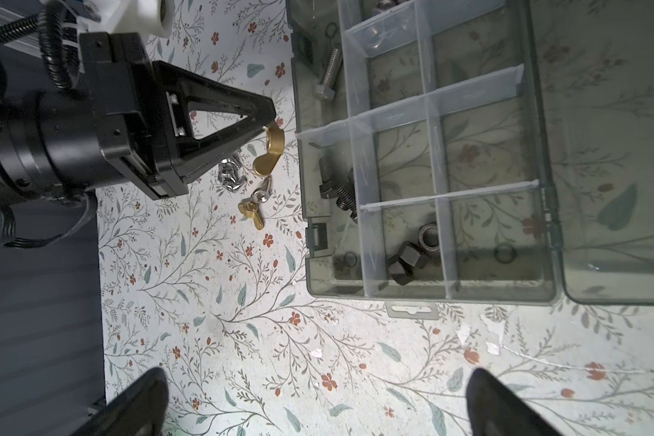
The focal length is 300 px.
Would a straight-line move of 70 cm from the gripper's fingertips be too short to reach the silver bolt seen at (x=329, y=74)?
No

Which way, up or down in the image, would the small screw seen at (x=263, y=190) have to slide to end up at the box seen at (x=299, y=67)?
up

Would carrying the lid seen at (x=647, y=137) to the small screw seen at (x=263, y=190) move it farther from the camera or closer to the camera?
farther

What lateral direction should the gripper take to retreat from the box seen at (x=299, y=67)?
right

